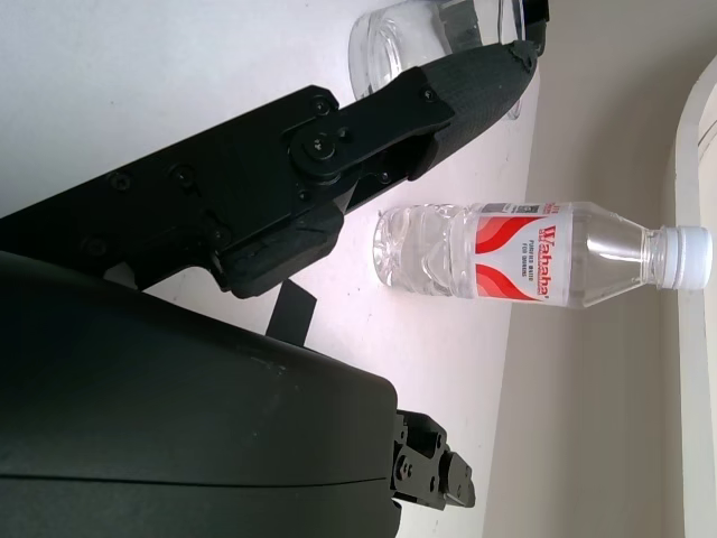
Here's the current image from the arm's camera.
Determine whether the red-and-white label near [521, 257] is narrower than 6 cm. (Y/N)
Y

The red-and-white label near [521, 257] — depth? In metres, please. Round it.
Somewhere near 0.22 m.

